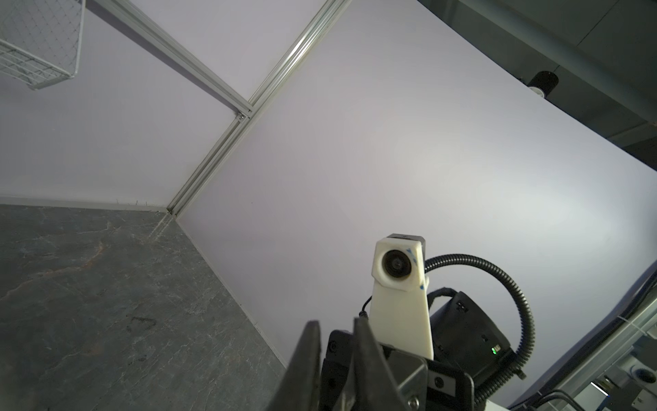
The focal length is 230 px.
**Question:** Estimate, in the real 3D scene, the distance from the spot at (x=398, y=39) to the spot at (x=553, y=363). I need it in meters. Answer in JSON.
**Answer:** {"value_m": 0.858}

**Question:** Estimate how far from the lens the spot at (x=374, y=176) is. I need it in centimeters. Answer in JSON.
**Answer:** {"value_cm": 64.9}

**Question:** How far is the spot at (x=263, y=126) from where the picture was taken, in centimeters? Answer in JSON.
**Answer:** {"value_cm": 73.0}

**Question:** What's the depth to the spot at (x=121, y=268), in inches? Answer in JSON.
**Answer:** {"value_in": 18.6}

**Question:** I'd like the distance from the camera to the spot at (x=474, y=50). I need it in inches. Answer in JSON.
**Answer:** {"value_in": 24.1}

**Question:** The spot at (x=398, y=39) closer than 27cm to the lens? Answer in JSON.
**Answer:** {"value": false}

